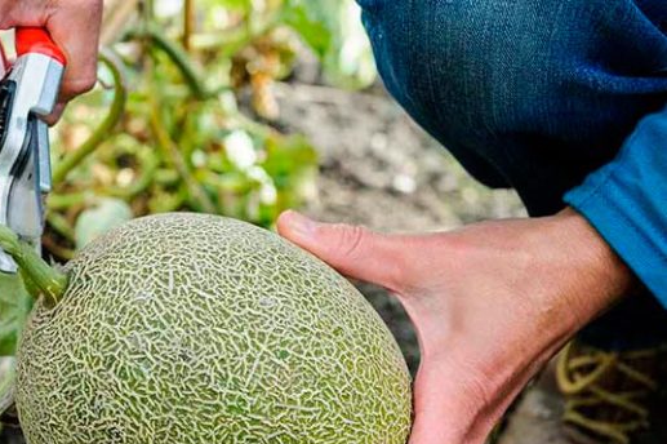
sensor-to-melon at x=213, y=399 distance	0.78 metres
